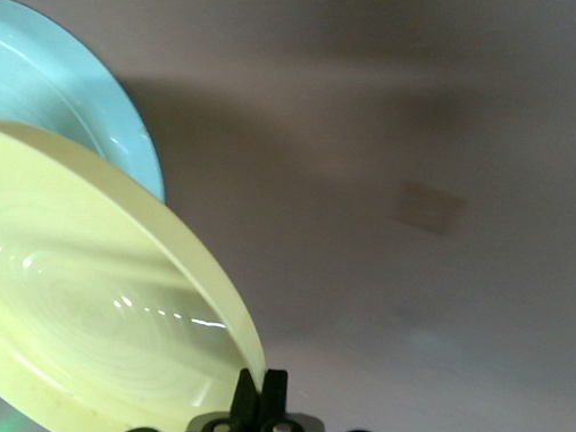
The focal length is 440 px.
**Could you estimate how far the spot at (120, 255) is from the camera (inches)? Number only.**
6

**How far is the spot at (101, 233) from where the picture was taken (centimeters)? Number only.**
15

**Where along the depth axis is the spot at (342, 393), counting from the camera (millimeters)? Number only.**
294

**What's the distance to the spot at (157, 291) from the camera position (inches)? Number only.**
6

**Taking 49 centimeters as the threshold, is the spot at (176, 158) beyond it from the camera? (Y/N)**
N

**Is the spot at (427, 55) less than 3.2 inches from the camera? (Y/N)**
N

